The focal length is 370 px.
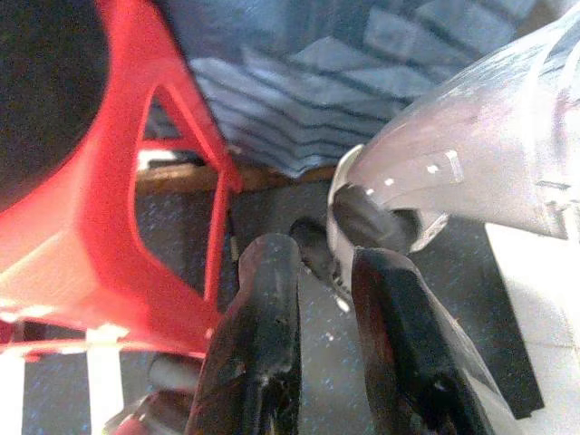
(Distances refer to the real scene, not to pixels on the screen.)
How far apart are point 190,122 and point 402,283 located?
1.371ft

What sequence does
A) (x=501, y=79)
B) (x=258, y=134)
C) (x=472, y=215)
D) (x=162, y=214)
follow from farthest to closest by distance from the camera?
(x=162, y=214)
(x=258, y=134)
(x=472, y=215)
(x=501, y=79)

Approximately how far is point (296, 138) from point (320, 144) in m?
0.041

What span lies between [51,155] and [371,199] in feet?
0.712

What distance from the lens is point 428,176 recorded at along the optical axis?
220 millimetres

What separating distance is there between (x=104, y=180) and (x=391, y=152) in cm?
19.7

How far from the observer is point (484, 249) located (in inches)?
27.96

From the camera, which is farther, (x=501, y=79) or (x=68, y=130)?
(x=68, y=130)

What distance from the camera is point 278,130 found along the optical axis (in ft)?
1.769

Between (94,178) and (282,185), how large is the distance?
1.618 ft

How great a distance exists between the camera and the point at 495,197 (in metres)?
0.181

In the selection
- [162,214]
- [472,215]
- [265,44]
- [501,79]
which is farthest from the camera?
[162,214]

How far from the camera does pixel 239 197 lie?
700 millimetres

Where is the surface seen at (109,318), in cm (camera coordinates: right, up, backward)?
(-14.8, -7.9, -28.7)

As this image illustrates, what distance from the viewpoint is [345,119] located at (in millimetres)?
503

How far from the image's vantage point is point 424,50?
38.6 cm

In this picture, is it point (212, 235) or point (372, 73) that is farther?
point (212, 235)

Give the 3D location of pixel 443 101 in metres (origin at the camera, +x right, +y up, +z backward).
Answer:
(0.085, 0.068, -0.207)

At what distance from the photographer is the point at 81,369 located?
0.613 metres

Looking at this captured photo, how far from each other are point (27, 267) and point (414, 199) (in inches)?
9.43

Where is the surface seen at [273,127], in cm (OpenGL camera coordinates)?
(-3.2, 13.5, -53.1)

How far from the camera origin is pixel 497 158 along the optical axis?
0.565 ft

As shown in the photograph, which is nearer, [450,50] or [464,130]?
[464,130]
